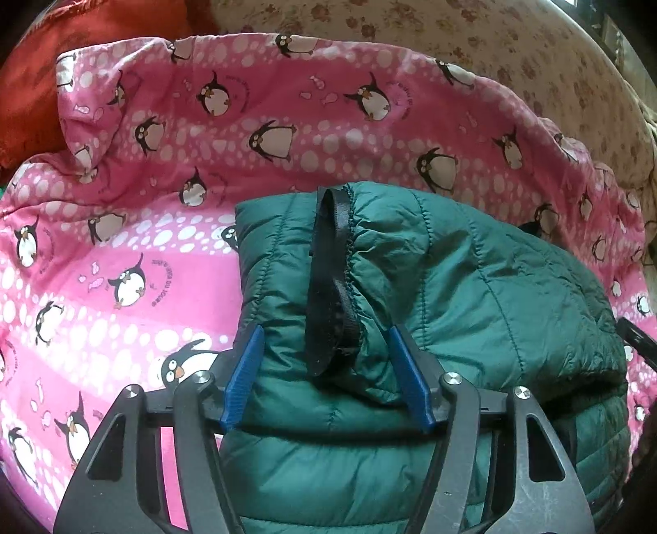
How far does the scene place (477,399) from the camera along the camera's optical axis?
6.1 cm

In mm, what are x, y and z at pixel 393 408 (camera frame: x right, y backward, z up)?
(31, -100, -63)

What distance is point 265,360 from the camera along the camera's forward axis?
0.363 feet

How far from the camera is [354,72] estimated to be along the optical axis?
221 millimetres

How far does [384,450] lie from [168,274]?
0.657 feet

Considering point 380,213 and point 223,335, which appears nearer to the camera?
point 380,213

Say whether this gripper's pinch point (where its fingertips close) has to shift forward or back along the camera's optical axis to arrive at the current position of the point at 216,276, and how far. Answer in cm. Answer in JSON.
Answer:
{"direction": "forward", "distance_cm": 5.7}

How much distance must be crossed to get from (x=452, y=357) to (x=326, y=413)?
2.59 inches

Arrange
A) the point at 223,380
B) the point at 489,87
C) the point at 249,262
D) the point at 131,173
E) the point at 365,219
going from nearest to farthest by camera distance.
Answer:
the point at 223,380 → the point at 365,219 → the point at 249,262 → the point at 489,87 → the point at 131,173

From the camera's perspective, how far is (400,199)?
141 millimetres

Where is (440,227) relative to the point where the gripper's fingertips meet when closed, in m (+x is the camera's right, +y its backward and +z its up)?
(0.068, -0.007, 0.060)

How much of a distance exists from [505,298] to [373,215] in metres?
0.100

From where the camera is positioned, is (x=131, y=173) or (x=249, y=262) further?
(x=131, y=173)

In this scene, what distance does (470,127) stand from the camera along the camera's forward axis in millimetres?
230

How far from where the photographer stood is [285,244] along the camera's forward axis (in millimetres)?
146

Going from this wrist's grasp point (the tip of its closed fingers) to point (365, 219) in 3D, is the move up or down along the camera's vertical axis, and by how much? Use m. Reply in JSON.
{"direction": "up", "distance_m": 0.060}

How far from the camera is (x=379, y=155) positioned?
0.255m

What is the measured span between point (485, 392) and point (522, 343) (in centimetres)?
6.7

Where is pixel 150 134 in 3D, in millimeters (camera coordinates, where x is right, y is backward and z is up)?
(-216, -225, 167)

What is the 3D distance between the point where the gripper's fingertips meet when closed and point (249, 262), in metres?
0.064

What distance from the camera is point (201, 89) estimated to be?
220 mm

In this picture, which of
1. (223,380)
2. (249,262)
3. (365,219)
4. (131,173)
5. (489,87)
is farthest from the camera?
(131,173)

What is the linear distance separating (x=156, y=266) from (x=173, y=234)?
0.144ft

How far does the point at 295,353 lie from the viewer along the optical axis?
0.112m

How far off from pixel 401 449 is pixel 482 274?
4.50 inches

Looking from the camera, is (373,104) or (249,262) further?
(373,104)

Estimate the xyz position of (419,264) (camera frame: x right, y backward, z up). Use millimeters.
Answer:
(49, -125, 3)
